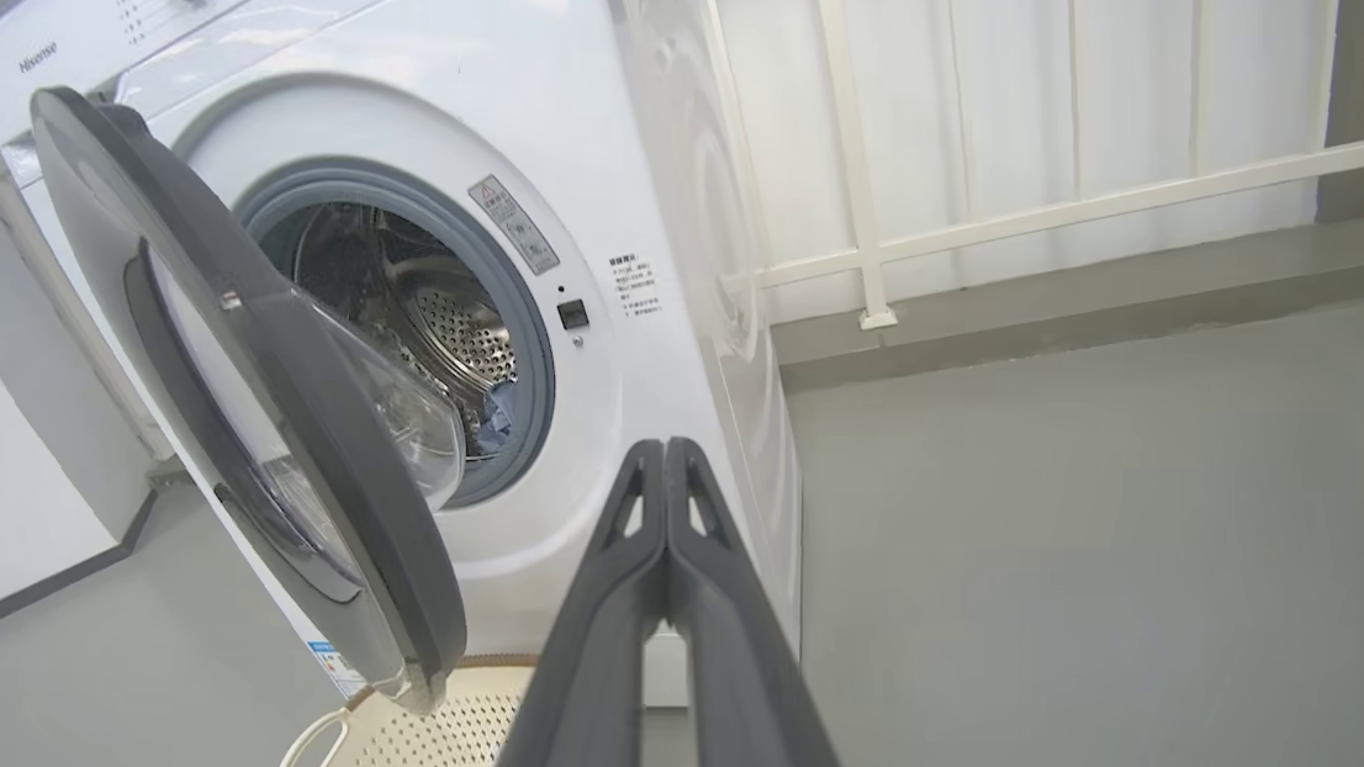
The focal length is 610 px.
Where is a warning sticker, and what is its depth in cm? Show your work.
Pixel: (490, 196)
Edges: (479, 182), (551, 268)
Apparent size = √((551 − 479)² + (268 − 182)²) = 112 px
Physical size ≈ 8.0 cm
Depth = focal length × physical size / apparent size = 610 × 8.0 / 112 = 43.6 cm
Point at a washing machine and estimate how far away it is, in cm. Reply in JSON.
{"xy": [358, 122], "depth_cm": 43.7}
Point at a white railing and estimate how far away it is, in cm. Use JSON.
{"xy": [1290, 165], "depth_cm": 94.6}
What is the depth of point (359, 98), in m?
0.43
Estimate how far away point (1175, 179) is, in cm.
100.9
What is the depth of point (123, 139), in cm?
26.1
